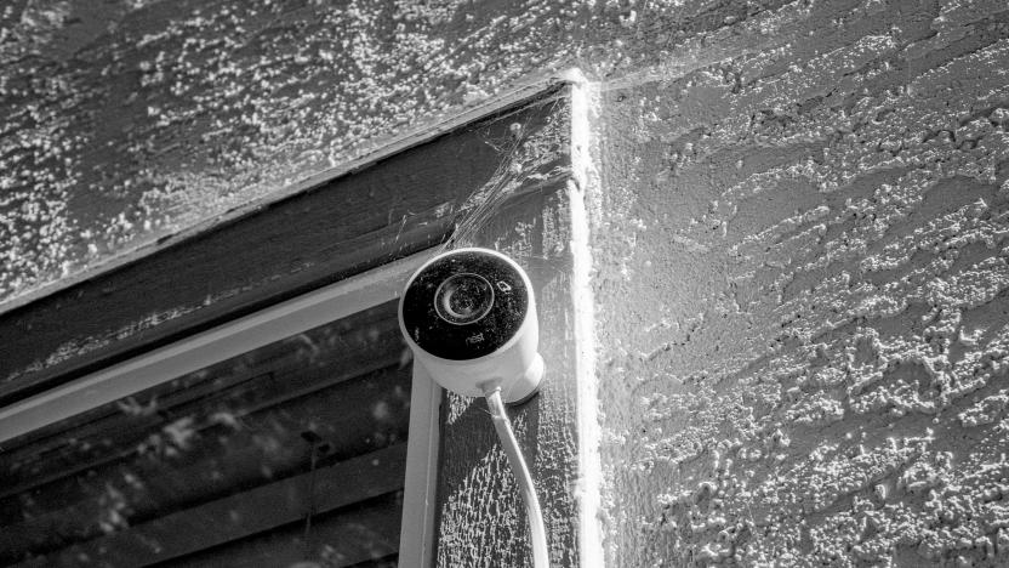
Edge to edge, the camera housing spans 7.3 cm.
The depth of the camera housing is 63.7 cm.
